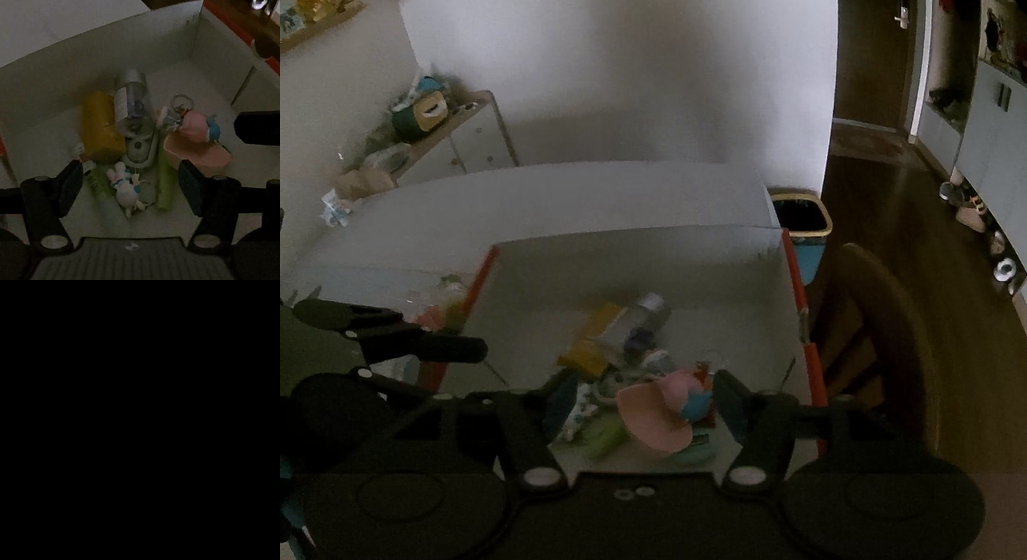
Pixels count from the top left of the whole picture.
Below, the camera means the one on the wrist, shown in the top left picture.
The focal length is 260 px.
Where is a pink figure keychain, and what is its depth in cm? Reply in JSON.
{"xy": [194, 124], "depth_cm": 27.4}
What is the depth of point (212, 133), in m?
0.270
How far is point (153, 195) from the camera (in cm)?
26.8
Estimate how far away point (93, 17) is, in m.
0.449
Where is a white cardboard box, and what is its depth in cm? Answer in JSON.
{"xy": [105, 46], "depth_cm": 28.3}
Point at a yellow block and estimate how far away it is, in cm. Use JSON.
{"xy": [99, 130], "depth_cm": 27.5}
